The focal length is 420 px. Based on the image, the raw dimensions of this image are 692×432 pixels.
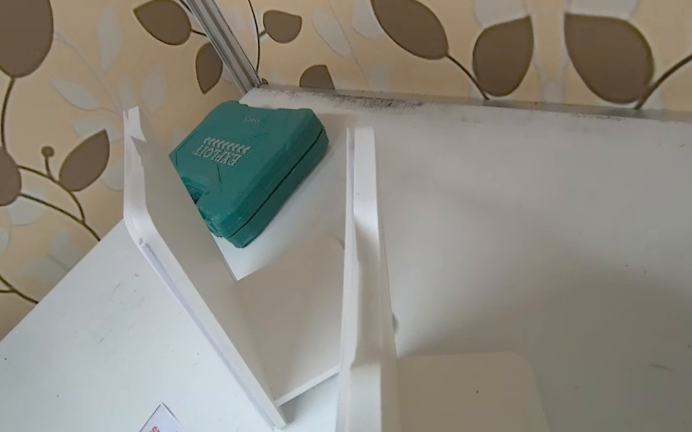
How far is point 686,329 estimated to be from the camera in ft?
0.914

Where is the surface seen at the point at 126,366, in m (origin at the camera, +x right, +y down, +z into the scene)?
(-0.255, 0.163, 0.473)

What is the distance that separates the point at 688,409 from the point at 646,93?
0.949 ft

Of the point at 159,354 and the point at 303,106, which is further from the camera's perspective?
the point at 303,106

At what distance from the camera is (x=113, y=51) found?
0.704 m

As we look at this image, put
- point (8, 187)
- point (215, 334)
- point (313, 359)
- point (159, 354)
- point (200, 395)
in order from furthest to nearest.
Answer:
point (8, 187) > point (159, 354) > point (200, 395) > point (313, 359) > point (215, 334)

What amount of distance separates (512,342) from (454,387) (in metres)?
0.053

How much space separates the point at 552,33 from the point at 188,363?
488mm

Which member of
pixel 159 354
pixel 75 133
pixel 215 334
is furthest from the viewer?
pixel 75 133

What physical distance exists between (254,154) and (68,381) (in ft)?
1.146

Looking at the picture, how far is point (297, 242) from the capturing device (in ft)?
1.613

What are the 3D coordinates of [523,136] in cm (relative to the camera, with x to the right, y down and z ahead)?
(18.4, -7.6, 45.2)

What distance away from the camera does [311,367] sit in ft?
1.182

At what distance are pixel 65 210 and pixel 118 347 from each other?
332mm

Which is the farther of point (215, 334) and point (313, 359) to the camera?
point (313, 359)

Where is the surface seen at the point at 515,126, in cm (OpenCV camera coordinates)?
(18.0, -8.8, 46.6)

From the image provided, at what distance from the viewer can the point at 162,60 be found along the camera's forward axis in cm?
76.3

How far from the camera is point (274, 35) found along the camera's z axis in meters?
0.731

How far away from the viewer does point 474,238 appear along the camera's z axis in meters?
0.393

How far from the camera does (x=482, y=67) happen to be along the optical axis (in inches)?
20.41

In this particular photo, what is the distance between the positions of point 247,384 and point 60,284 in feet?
1.755

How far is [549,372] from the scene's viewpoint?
0.293 meters

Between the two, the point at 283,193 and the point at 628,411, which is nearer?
the point at 628,411
